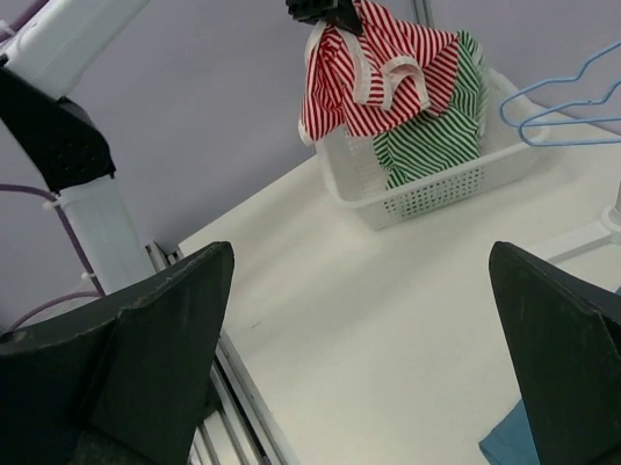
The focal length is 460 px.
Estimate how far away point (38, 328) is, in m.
0.079
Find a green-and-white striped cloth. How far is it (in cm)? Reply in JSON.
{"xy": [428, 145], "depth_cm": 74.4}
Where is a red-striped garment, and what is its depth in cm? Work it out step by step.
Location: (373, 81)
Edge pixels: (375, 133), (385, 9)
Span in pixels = sqrt((385 - 375)**2 + (133 - 9)**2) = 124 px
Real span ~ 17.0 cm
Distance = focal length * real span / span in pixels = 460 * 17.0 / 124 = 63.1 cm
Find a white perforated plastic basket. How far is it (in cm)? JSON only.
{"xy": [354, 175], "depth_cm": 84.2}
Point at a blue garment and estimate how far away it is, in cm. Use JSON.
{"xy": [508, 444], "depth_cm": 47.8}
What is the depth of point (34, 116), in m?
0.392
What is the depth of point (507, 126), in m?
0.783
